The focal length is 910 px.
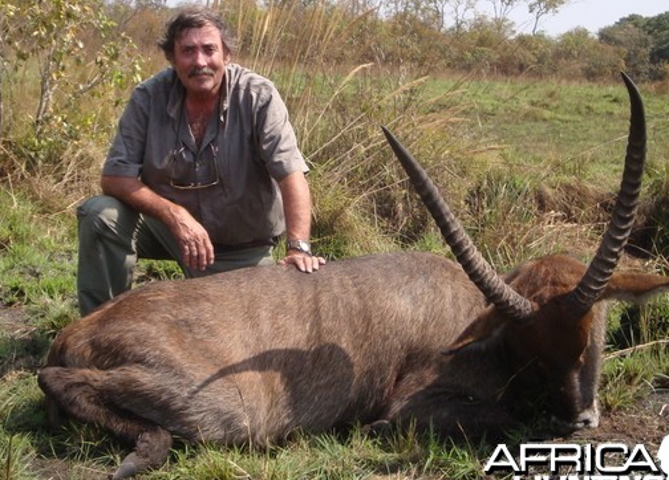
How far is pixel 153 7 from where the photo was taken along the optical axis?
12766 mm

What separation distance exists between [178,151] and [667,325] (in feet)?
9.93

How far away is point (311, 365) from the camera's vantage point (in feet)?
13.7

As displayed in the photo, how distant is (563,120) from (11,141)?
8012mm

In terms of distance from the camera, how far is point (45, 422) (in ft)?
13.6

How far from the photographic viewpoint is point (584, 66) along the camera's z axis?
16.5 m

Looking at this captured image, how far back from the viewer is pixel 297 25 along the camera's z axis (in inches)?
309

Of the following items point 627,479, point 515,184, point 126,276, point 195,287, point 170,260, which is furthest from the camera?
point 515,184

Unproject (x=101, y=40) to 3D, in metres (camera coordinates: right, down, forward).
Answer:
(-2.56, -2.20, 9.92)

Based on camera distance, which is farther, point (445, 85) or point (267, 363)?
point (445, 85)

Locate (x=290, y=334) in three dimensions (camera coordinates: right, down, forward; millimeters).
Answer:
(-206, 439, 4203)

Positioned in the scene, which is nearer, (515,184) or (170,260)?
(170,260)

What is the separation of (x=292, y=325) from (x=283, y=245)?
2335mm

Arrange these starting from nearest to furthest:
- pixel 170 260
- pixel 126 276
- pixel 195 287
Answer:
pixel 195 287 → pixel 126 276 → pixel 170 260

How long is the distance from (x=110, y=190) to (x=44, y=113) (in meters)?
3.04

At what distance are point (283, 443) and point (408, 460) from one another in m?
0.59

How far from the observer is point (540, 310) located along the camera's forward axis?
156 inches

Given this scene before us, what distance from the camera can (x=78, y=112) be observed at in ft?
26.7

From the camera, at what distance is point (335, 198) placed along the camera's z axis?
7.11 meters

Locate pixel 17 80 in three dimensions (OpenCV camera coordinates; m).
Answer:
(-3.14, -1.59, 8.95)

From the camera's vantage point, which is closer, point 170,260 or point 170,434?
point 170,434

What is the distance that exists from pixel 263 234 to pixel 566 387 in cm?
218

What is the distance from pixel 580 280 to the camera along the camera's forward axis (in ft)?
12.7
